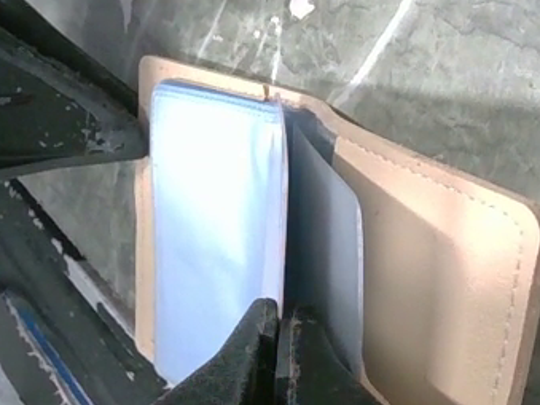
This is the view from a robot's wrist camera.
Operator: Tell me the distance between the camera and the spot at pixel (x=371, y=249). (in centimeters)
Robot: The spot at pixel (x=371, y=249) sits about 15.1 centimeters away.
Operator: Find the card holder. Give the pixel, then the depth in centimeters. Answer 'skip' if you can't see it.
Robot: (x=462, y=273), 13.1 centimeters
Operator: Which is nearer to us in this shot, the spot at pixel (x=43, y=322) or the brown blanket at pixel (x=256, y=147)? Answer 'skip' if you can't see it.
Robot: skip
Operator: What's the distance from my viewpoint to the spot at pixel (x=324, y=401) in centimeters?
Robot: That's 8.6 centimeters.
